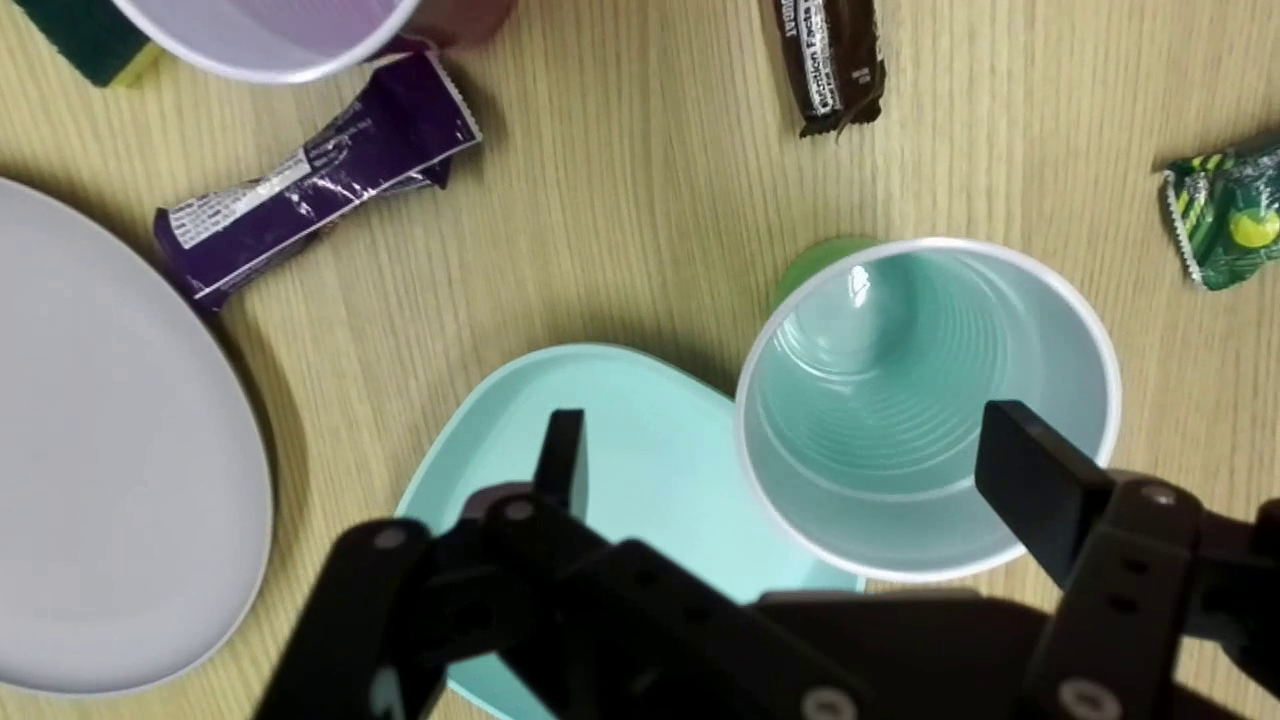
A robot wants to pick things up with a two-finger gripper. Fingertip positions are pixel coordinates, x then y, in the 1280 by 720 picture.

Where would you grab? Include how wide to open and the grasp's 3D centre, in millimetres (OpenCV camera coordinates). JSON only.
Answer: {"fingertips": [[517, 324], [551, 403]], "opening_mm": 37, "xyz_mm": [-46, 2, 307]}

